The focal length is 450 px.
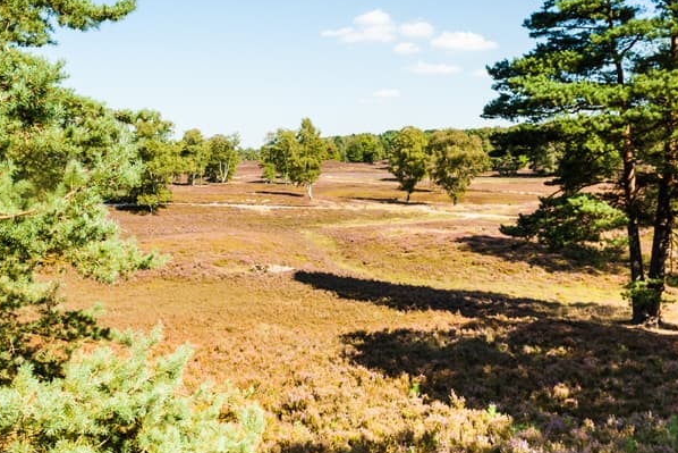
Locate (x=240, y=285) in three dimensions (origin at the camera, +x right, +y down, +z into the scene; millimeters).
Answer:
(-5626, 3127, 26098)

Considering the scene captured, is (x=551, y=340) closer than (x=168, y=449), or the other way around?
(x=168, y=449)

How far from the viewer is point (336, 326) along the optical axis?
17.1 metres

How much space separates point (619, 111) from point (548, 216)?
3.77 metres

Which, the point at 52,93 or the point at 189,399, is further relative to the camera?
the point at 189,399

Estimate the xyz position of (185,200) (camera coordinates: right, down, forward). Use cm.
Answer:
(-2442, -464, 7046)

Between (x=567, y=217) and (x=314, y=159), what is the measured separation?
59.8 m

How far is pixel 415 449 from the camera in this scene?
737cm

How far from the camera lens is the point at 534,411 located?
9.19 meters

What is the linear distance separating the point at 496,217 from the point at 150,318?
41.9 m

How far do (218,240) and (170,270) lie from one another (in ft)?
29.7

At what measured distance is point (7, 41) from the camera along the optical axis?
5718mm

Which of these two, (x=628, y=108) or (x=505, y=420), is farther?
(x=628, y=108)

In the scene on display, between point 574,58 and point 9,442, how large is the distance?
15314 millimetres

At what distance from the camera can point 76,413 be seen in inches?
186

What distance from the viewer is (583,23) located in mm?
13656

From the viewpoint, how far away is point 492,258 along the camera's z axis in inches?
1292

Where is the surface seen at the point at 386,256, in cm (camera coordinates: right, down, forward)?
(365, 200, 3564)

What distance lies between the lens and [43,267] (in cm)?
603

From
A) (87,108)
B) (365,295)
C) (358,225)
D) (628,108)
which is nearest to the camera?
(87,108)

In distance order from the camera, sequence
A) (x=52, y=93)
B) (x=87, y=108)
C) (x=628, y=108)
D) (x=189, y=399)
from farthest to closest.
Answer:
1. (x=628, y=108)
2. (x=87, y=108)
3. (x=189, y=399)
4. (x=52, y=93)

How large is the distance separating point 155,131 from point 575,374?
60.7 m

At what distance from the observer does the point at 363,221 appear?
52.2 meters
